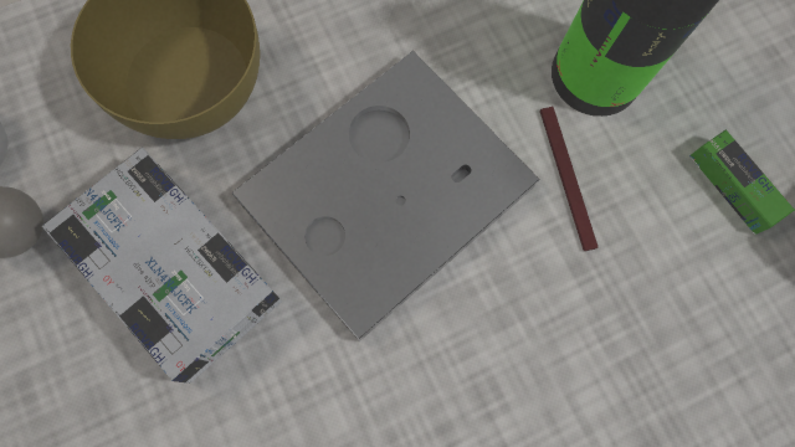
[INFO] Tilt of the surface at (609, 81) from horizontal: 90 degrees
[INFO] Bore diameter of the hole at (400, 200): 7 mm
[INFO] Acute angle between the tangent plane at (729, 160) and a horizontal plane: 0 degrees
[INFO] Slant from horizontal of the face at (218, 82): 0 degrees
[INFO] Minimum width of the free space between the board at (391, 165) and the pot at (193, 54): 37 mm
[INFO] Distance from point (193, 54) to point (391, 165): 159 mm
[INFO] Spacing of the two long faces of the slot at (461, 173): 7 mm
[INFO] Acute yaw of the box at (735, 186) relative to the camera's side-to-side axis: 56 degrees
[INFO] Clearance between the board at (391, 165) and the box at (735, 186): 108 mm
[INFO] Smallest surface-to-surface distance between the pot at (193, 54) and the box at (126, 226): 9 mm
